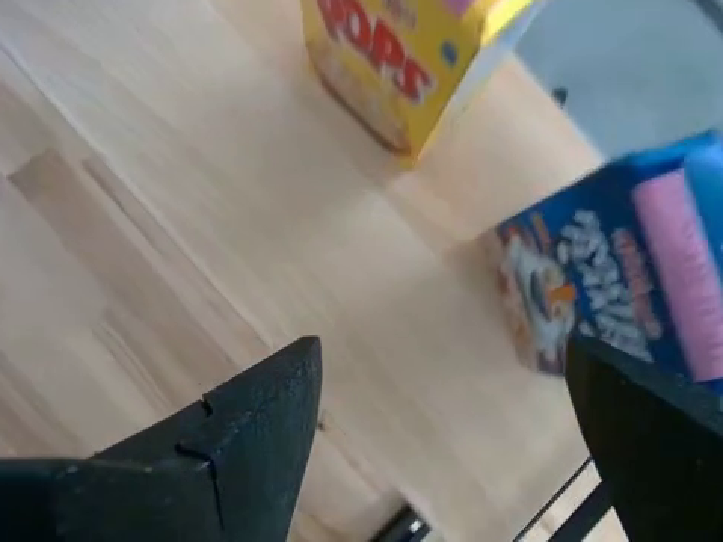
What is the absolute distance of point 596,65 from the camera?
1.353 metres

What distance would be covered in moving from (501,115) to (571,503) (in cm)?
20.3

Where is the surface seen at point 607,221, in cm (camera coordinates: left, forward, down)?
(-7.4, 14.1, -1.5)

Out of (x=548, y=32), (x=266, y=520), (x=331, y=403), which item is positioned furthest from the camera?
(x=548, y=32)

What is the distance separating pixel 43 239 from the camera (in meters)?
0.372

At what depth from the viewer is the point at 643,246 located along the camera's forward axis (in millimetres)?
129

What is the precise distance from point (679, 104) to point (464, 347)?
5.031ft

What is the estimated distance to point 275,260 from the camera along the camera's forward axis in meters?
0.237

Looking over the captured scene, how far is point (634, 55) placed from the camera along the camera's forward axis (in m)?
1.367

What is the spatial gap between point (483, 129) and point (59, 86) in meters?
0.204

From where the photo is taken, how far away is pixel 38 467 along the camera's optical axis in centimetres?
3.8

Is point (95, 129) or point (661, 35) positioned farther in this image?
point (661, 35)

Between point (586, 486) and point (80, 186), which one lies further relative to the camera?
point (80, 186)

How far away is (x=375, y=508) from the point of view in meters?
0.373

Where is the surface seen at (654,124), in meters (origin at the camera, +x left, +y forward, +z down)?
(-0.855, 1.353, -0.428)

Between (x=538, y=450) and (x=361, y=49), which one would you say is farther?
(x=538, y=450)

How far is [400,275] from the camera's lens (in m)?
0.241

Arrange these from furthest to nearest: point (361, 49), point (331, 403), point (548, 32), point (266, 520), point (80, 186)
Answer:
point (548, 32) > point (80, 186) > point (331, 403) > point (361, 49) > point (266, 520)

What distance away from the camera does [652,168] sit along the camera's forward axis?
124 mm

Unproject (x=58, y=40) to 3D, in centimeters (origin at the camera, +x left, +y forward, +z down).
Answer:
(14.1, 23.9, -10.8)

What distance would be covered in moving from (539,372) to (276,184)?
15.9cm

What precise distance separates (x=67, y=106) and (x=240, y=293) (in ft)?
0.385

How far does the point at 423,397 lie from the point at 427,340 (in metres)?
0.028
